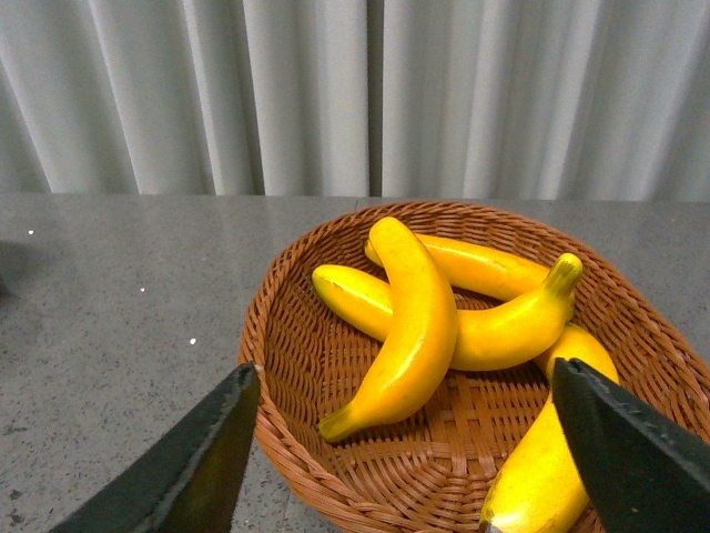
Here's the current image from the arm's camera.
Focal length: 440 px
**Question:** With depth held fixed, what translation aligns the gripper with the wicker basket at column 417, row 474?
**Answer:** Right 1.0 inches; down 5.9 inches.

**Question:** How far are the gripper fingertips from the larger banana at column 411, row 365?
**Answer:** Roughly 5.8 inches.

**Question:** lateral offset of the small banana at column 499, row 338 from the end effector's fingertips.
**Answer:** Right 3.2 inches.

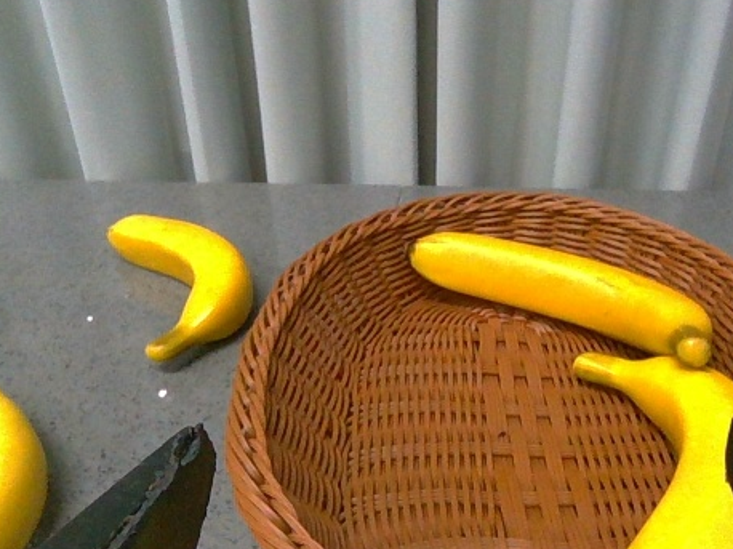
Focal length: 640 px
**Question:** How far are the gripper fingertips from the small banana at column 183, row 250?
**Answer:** Roughly 15.1 inches.

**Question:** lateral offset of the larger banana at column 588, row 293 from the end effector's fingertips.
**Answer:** Right 3.9 inches.

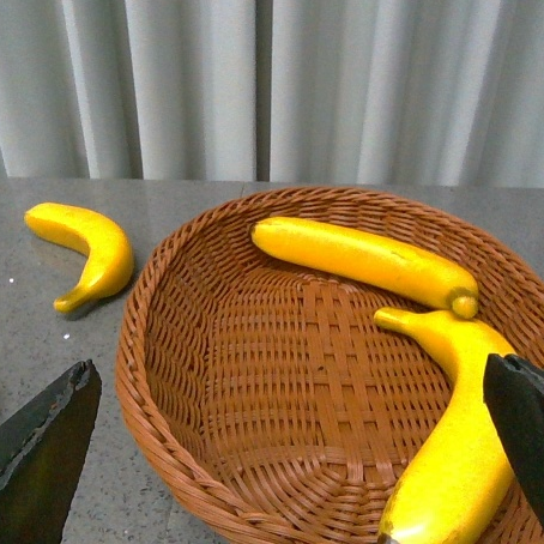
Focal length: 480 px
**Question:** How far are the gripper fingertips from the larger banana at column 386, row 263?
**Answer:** Roughly 11.1 inches.

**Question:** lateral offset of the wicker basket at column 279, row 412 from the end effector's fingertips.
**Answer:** Right 0.6 inches.

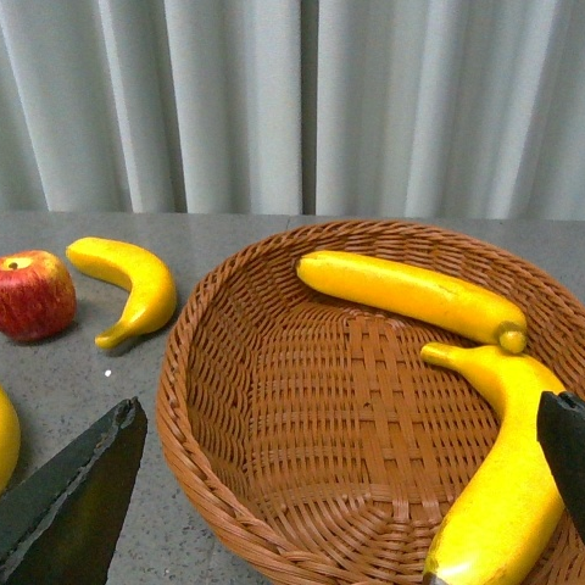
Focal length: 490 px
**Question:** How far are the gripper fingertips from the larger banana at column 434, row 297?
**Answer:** Roughly 11.0 inches.

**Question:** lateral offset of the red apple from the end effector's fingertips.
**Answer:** Left 8.1 inches.

